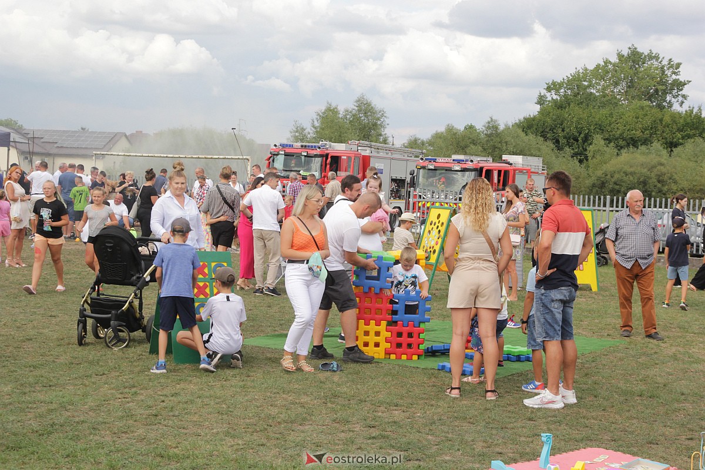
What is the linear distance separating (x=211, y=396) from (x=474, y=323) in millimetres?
2603

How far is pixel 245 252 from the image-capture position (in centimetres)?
1240

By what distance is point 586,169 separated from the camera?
5881 cm

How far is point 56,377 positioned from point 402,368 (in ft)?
11.0

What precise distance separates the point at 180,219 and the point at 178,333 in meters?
1.14

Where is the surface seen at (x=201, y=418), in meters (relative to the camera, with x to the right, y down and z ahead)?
(-1.15, 1.39, 5.63)

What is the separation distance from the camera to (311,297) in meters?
7.21

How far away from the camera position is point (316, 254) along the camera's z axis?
7.07m

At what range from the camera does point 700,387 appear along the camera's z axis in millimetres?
7199

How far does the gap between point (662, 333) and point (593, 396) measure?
3970 mm

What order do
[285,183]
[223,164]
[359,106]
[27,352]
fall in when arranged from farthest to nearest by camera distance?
[359,106]
[223,164]
[285,183]
[27,352]

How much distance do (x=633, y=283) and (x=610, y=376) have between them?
2.75 metres

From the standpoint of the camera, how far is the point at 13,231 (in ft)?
47.9

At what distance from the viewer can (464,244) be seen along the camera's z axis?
258 inches

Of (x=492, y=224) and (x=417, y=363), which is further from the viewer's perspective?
(x=417, y=363)

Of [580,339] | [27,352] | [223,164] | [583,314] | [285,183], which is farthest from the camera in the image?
[223,164]

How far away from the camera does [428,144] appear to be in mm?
76375

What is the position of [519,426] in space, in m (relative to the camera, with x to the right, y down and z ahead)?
(1.29, 1.48, 5.70)

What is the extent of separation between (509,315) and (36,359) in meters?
6.50

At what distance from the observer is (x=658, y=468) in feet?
13.0

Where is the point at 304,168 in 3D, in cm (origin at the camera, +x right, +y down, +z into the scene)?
(-171, -236, 2617)

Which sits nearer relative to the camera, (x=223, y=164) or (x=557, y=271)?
(x=557, y=271)
